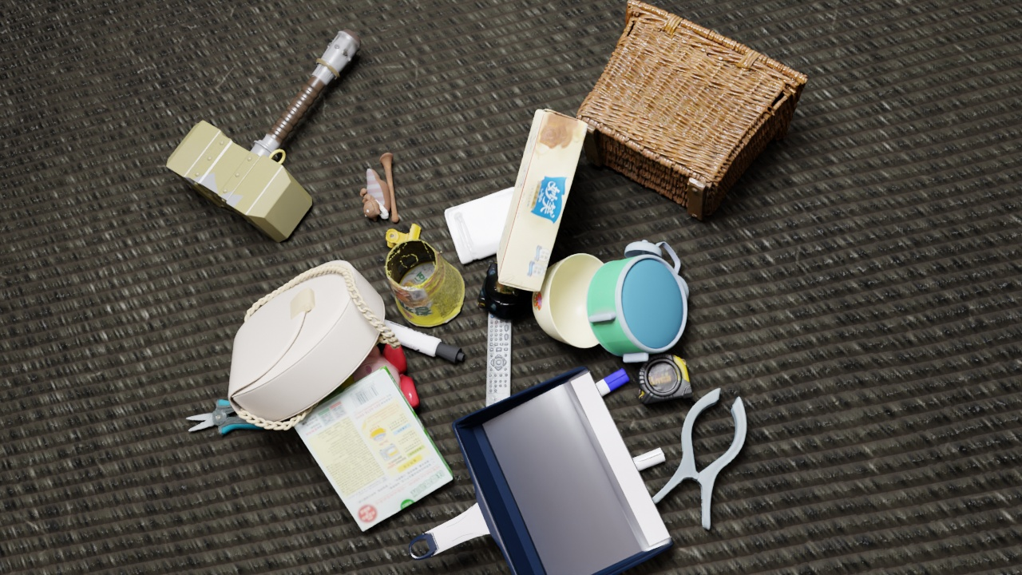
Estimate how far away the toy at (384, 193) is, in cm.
106.3
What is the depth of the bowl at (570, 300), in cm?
94.3
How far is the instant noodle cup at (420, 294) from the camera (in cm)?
96.9
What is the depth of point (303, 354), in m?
0.88
